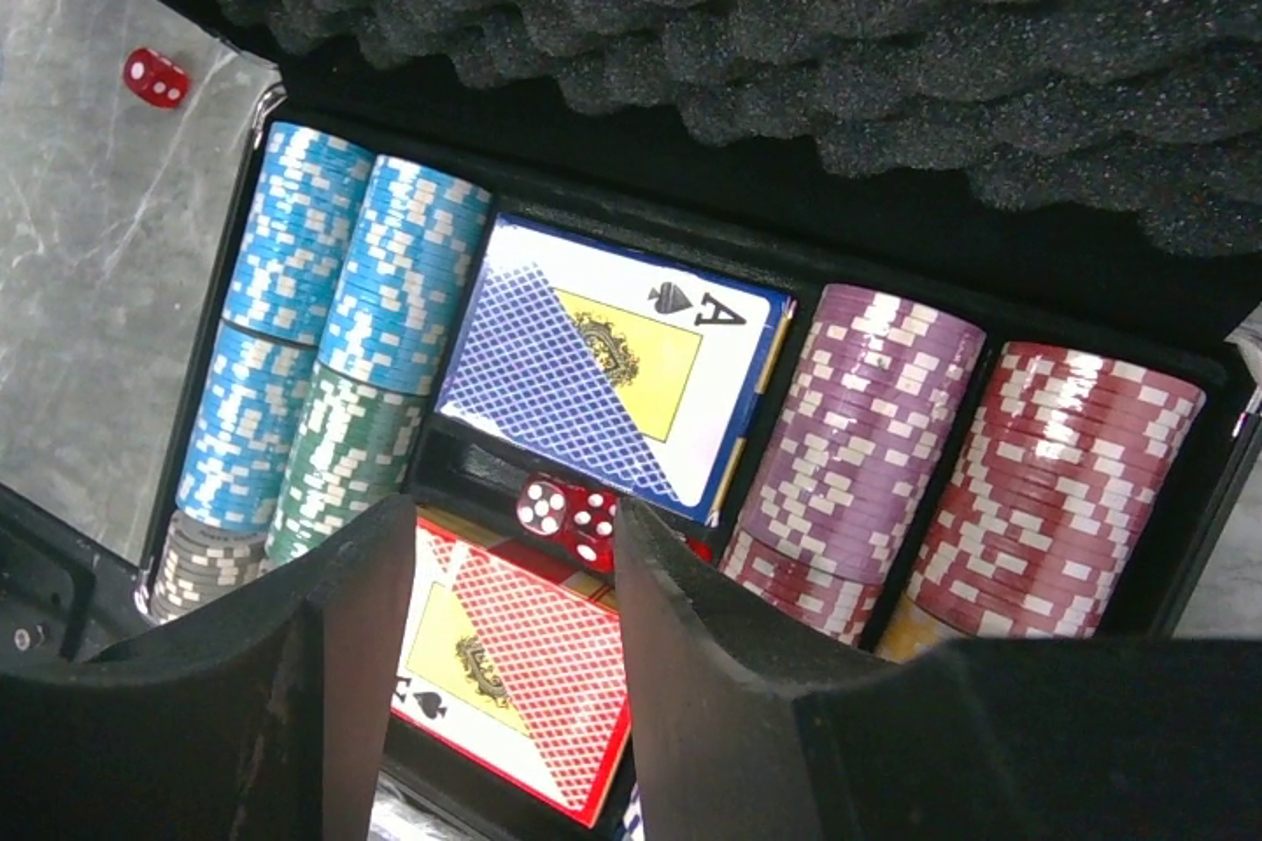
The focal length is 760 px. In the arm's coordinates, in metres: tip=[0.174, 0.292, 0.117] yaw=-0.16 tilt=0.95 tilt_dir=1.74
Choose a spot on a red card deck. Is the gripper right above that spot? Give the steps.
Red card deck: at (526, 640)
Where the gripper would land: (627, 484)
Offset right in the image ≈ -0.032 m
Offset up in the image ≈ -0.048 m
Image right, in the arm's axes = (cos(yaw), sin(yaw)) = (cos(-0.16), sin(-0.16)) = (0.987, -0.159)
Image up, in the arm's axes = (-sin(yaw), cos(yaw)) = (0.159, 0.987)
Move = offset right * image right + offset up * image up = -0.032 * (0.987, -0.159) + (-0.048) * (0.159, 0.987) = (-0.039, -0.042) m
Goal = tip + move = (0.174, 0.292) + (-0.039, -0.042) = (0.135, 0.250) m
Distance to move = sqrt((-0.039)^2 + (-0.042)^2) = 0.057 m
Lined up (within 0.02 m)? 0.057 >= 0.02, so no
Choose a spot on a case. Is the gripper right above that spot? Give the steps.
Case: at (924, 237)
Where the gripper would land: (627, 484)
Offset right in the image ≈ 0.076 m
Offset up in the image ≈ 0.062 m
Image right, in the arm's axes = (cos(yaw), sin(yaw)) = (cos(-0.16), sin(-0.16)) = (0.987, -0.159)
Image up, in the arm's axes = (-sin(yaw), cos(yaw)) = (0.159, 0.987)
Move = offset right * image right + offset up * image up = 0.076 * (0.987, -0.159) + 0.062 * (0.159, 0.987) = (0.085, 0.049) m
Goal = tip + move = (0.174, 0.292) + (0.085, 0.049) = (0.259, 0.341) m
Distance to move = sqrt(0.085^2 + 0.049^2) = 0.098 m
Lined up (within 0.02 m)? 0.098 >= 0.02, so no
